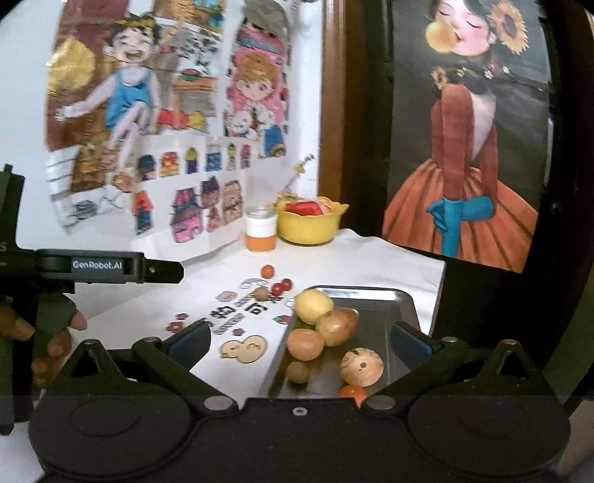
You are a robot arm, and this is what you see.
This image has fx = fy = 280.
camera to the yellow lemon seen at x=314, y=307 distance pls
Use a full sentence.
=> Seen from the camera, the yellow lemon seen at x=314, y=307 lies at a depth of 421 mm.
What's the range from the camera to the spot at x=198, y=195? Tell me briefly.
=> The spot at x=198, y=195 is at a depth of 546 mm.
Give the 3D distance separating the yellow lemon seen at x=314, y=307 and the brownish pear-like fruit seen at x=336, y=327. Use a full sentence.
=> The yellow lemon seen at x=314, y=307 and the brownish pear-like fruit seen at x=336, y=327 are 57 mm apart.
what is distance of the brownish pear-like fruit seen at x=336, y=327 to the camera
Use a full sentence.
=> The brownish pear-like fruit seen at x=336, y=327 lies at roughly 376 mm from the camera.
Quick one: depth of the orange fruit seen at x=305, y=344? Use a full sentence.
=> The z-distance from the camera to the orange fruit seen at x=305, y=344 is 353 mm.
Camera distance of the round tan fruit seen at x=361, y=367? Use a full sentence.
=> The round tan fruit seen at x=361, y=367 sits 302 mm from the camera.
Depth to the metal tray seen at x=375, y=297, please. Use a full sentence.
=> Seen from the camera, the metal tray seen at x=375, y=297 lies at a depth of 506 mm.
